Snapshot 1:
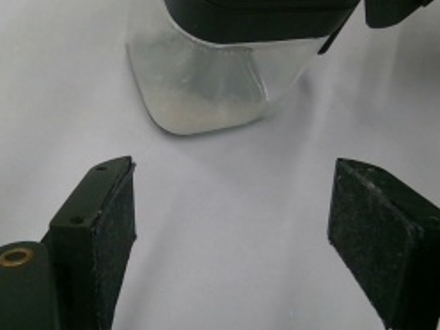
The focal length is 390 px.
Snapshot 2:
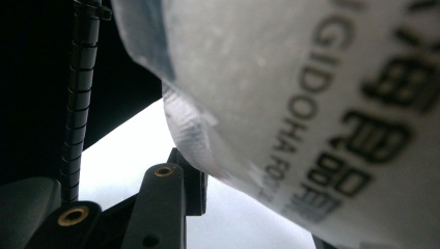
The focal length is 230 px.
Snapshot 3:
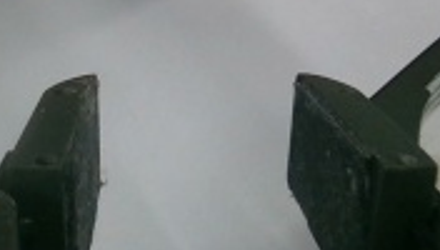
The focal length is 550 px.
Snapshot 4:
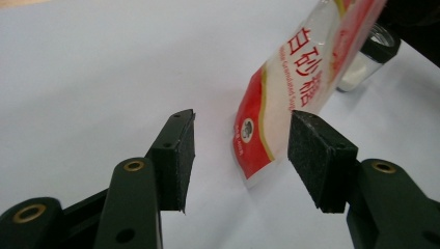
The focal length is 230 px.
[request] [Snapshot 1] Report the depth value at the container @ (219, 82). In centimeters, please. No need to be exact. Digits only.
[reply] 22
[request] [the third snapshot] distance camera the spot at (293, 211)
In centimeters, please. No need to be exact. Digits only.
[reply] 20
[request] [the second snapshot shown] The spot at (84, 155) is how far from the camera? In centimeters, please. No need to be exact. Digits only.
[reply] 37
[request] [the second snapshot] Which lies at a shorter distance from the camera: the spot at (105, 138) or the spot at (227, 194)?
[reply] spot at (227, 194)
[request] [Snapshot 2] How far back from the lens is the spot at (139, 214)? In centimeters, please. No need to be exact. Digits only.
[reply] 6
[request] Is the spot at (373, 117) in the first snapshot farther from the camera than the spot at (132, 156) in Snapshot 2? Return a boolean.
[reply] false
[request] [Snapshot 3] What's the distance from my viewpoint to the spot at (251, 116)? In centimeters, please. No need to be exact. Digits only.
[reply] 22
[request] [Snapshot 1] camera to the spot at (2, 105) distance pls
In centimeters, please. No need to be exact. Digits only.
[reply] 17
